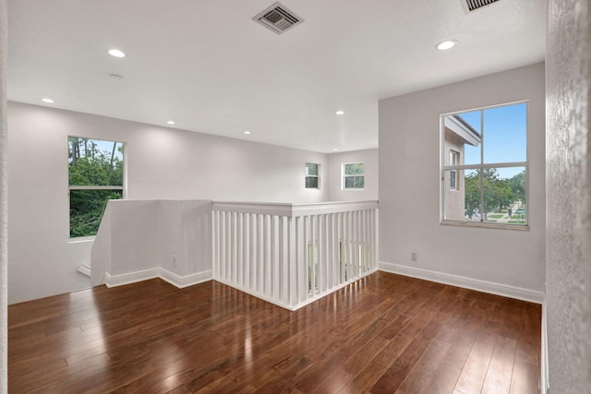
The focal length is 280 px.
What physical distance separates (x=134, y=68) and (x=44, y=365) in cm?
281

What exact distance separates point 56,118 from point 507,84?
6.18m

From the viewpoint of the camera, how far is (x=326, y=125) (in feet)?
18.7

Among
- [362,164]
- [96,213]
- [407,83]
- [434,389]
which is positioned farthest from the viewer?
[362,164]

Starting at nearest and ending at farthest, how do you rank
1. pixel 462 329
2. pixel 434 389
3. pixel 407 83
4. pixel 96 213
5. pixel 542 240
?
pixel 434 389, pixel 462 329, pixel 542 240, pixel 407 83, pixel 96 213

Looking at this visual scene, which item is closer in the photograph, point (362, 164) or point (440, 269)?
point (440, 269)

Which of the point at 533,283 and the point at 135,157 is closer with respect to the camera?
the point at 533,283

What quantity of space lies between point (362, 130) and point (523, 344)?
4.75 metres

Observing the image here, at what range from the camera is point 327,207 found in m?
3.17

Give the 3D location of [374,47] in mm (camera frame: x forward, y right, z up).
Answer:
(2668, 745, 1412)

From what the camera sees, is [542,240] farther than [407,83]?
No

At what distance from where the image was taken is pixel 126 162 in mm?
5148

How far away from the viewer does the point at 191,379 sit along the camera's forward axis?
5.88 feet

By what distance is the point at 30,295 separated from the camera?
4285mm

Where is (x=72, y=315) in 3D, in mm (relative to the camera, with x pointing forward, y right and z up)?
(2695, -2126, -1127)

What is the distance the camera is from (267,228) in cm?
303

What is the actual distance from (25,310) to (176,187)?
332cm

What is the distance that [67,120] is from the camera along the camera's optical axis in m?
4.51

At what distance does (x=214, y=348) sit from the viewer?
2.12 m

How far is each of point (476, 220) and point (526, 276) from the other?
2.36ft

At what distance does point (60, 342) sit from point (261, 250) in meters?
1.86

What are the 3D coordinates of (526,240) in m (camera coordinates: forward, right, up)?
(2.97, 2.43, -0.46)

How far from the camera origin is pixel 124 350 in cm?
211
